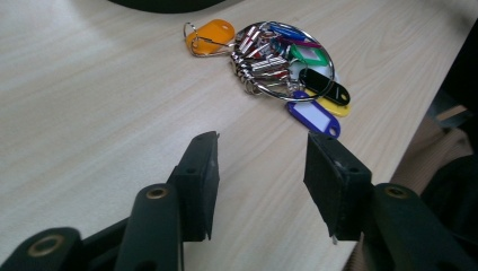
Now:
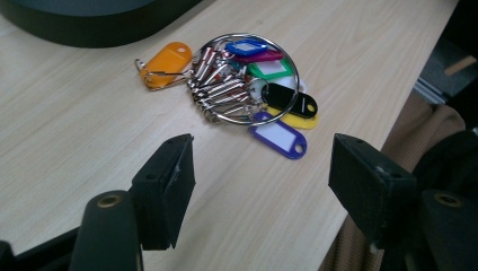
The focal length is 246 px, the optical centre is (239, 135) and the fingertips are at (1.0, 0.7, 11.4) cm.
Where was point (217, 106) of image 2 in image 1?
[258, 79]
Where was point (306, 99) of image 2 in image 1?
[339, 89]
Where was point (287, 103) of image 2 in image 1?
[323, 88]
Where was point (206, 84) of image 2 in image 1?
[250, 57]
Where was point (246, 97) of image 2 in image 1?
[285, 76]
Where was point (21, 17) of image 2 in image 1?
out of view
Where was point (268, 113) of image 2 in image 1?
[306, 93]
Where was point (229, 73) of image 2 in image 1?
[270, 53]
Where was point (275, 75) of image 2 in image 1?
[313, 61]
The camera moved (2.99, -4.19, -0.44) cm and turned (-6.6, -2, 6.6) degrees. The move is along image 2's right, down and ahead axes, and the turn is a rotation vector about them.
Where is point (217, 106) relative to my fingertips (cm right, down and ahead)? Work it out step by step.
Same point in image 1: (258, 79)
Lens distortion: small
Corrected for the turn = (258, 79) rotated by (6.6, 2, -6.6) degrees = (259, 46)
Parallax in y = 46 - 106 = -60 px
Pixels from centre = 46 - 135 = -89 px
Depth = (focal length · move down - pixels from centre · move ahead) / parallax = (246 · (-4.19) - (-89) · (-0.44)) / (-60) = (-1030.74 - 39.16) / (-60) = -1069.9 / (-60) = 17.8 cm
Right of the camera = (x - centre x) · depth / focal length = (217 - 239) · 17.8 / 246 = -1.6 cm
Down from the camera = (y - centre y) · depth / focal length = (106 - 135) · 17.8 / 246 = -2.1 cm
Offset = (right, down, depth) - fingertips = (-1.6, -2.1, 17.8) - (1.0, 0.7, 11.4) = (-2.6, -2.8, 6.4) cm
Between the fingers? no
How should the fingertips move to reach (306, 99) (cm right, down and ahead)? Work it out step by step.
Same point in image 1: (339, 89)
Lens distortion: small
Corrected for the turn = (339, 89) rotated by (6.6, 2, -6.6) degrees = (345, 46)
Parallax in y = 46 - 99 = -53 px
Pixels from centre = 46 - 135 = -89 px
Depth = (focal length · move down - pixels from centre · move ahead) / parallax = (246 · (-4.19) - (-89) · (-0.44)) / (-53) = (-1030.74 - 39.16) / (-53) = -1069.9 / (-53) = 20.2 cm
Right of the camera = (x - centre x) · depth / focal length = (306 - 239) · 20.2 / 246 = 5.5 cm
Down from the camera = (y - centre y) · depth / focal length = (99 - 135) · 20.2 / 246 = -3.0 cm
Offset = (right, down, depth) - fingertips = (5.5, -3.0, 20.2) - (1.0, 0.7, 11.4) = (4.5, -3.7, 8.8) cm
Between the fingers? no
